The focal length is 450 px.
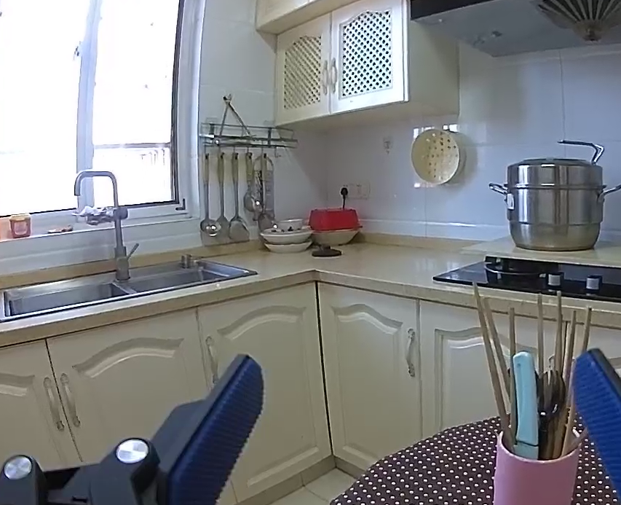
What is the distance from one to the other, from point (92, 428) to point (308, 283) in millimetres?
801

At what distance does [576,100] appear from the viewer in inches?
48.32

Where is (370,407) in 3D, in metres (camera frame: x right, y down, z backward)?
(0.175, 0.496, -1.364)

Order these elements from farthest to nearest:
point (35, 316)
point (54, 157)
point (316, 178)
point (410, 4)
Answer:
point (316, 178)
point (54, 157)
point (410, 4)
point (35, 316)

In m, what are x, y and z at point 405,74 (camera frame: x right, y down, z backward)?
(0.300, -0.598, -1.397)

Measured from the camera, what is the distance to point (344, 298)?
1.363 meters

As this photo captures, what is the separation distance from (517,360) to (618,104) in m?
1.197

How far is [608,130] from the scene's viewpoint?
115.8 centimetres

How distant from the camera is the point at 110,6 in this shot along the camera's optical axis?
4.936ft

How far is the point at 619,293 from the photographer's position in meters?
0.852

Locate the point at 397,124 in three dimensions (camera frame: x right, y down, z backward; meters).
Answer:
(0.360, -0.544, -1.826)

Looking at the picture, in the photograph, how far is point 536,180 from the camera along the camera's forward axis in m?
1.048

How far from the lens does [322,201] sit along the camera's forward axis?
2151 mm

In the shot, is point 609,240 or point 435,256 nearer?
point 609,240

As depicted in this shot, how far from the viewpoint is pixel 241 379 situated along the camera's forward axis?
0.113 m

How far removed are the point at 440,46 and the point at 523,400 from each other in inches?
57.28

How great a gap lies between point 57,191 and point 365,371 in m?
1.279

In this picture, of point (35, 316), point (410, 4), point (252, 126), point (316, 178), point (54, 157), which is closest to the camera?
point (35, 316)

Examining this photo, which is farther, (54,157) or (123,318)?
(54,157)

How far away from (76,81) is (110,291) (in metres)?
0.813

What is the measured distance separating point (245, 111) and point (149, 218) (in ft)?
1.992

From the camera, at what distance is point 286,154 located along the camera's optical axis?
6.575ft

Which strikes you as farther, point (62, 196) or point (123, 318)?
point (62, 196)
